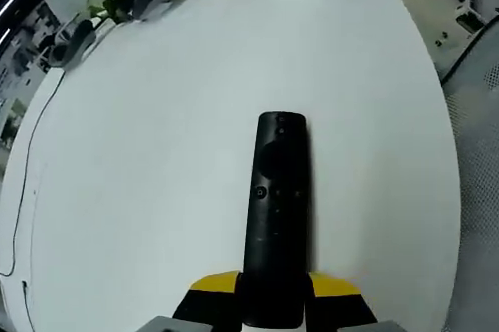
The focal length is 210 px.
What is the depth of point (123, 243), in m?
0.150
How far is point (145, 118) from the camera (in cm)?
19.5
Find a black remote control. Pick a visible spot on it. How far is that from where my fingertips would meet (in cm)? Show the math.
Where the fingertips would meet: at (270, 247), depth ≈ 12.4 cm
Black remote control: at (272, 283), depth ≈ 10.3 cm
Forward = object depth - fingertip depth = 10.3 - 12.4 = -2.1 cm
Right of the fingertips ≈ 0.1 cm
Down from the fingertips ≈ 1.4 cm
Straight-line distance = √(forward² + right² + down²) = √((-2.1)² + 0.1² + 1.4²) = 2.5 cm
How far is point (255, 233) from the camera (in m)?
0.117
